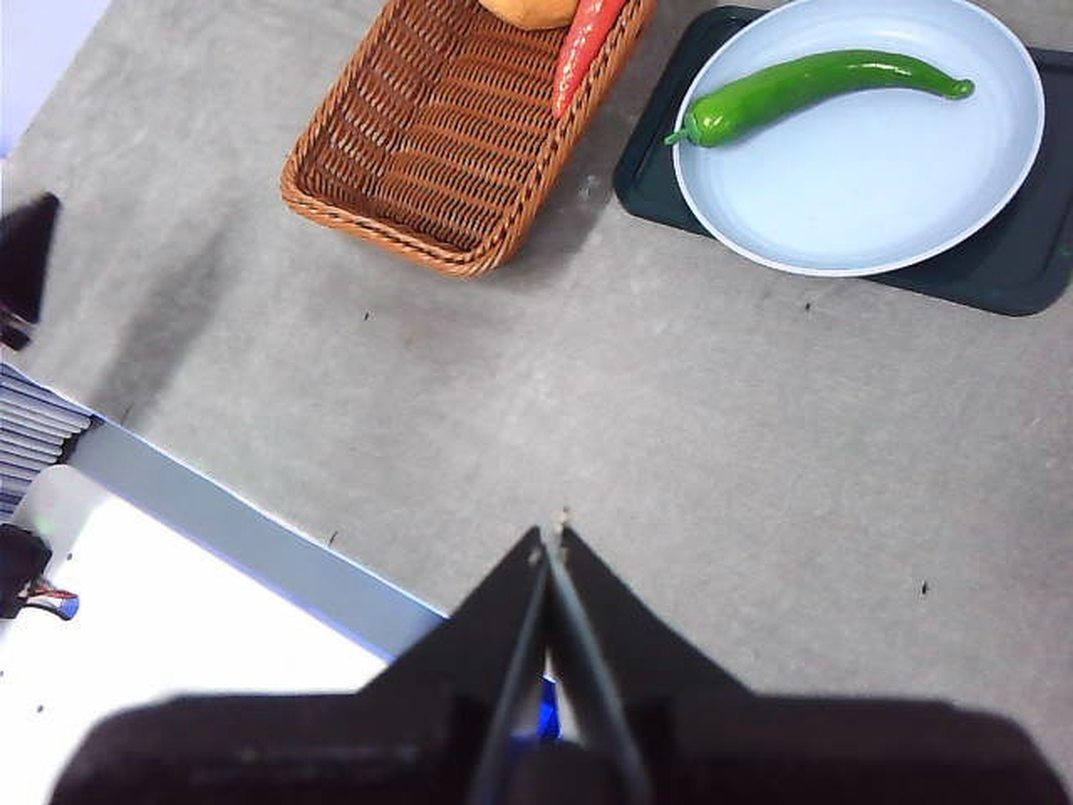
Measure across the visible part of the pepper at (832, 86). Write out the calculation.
Real size ≈ 14.3 cm
Edges: (686, 115), (935, 67)
Apparent size = √((935 − 686)² + (115 − 67)²) = 254 px
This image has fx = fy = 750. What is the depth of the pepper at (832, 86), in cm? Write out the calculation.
Distance from the camera = focal length × real size / apparent size = 750 × 14.3 / 254 = 42.2 cm
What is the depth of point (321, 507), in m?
0.503
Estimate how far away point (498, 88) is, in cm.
55.3
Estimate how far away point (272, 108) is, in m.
0.640
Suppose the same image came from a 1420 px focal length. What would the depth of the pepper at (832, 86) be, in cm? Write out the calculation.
Distance from the camera = focal length × real size / apparent size = 1420 × 14.3 / 254 = 79.9 cm
